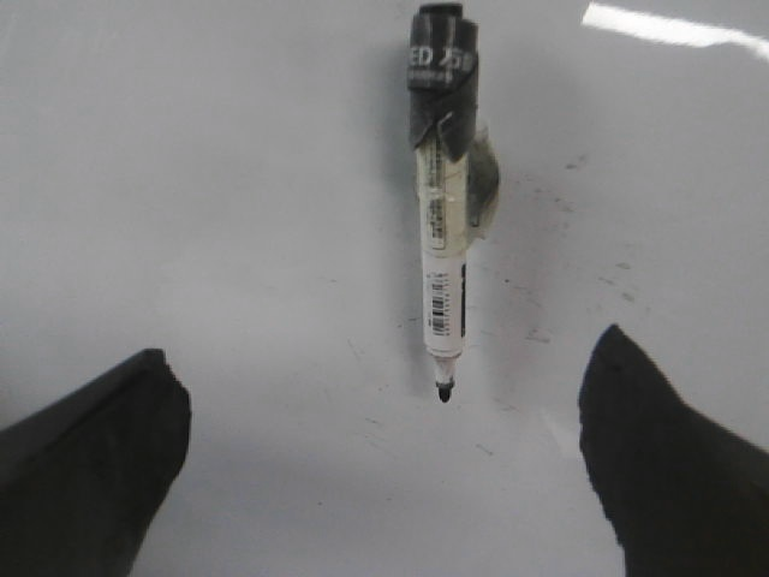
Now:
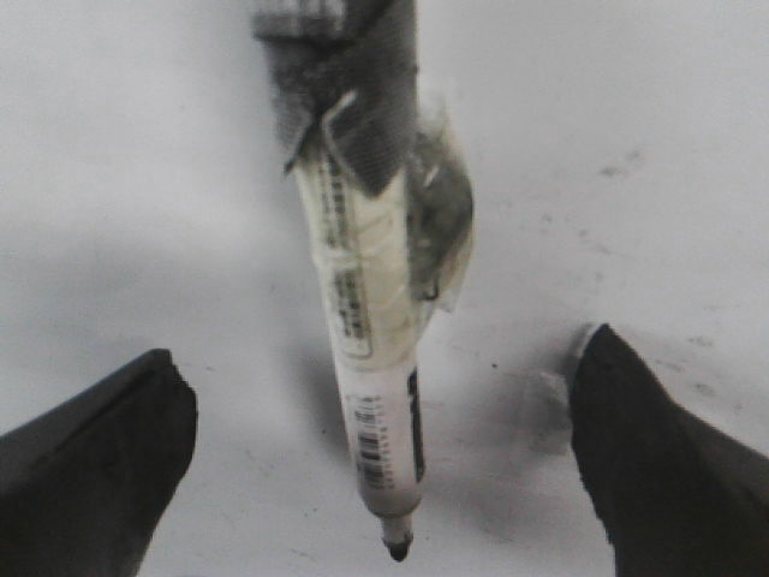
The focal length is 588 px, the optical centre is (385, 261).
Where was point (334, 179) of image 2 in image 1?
[437, 152]
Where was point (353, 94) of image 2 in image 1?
[451, 113]
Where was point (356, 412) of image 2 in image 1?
[432, 284]
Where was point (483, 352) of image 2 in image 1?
[500, 272]
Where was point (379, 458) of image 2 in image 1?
[442, 314]
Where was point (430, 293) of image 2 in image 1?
[475, 223]
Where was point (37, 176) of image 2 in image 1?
[256, 159]
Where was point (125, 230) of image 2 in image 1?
[300, 192]
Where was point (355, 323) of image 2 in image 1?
[438, 229]
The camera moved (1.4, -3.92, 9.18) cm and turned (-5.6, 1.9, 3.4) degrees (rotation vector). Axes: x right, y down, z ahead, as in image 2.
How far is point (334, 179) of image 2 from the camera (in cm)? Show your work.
Same point in image 1: (437, 152)
Lens distortion: small
Corrected for the turn = (437, 152) rotated by (5.6, -1.9, -3.4) degrees = (410, 89)
Parallax in y = 89 - 179 = -90 px
Pixels from centre = 89 - 261 = -172 px
Depth = (focal length × move down - pixels from centre × move ahead) / parallax = (588 × (-3.92) - (-172) × 9.18) / (-90) = (-2304.96 - (-1578.96)) / (-90) = -726 / (-90) = 8.1 cm
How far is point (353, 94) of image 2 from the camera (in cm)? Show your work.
Same point in image 1: (451, 113)
Lens distortion: small
Corrected for the turn = (451, 113) rotated by (5.6, -1.9, -3.4) degrees = (422, 47)
Parallax in x = 422 - 353 = 69 px
Pixels from centre = 422 - 385 = 37 px
Depth = (focal length × move right - pixels from centre × move ahead) / parallax = (588 × 1.4 - 37 × 9.18) / 69 = (823.2 - 339.66) / 69 = 483.54 / 69 = 7.0 cm
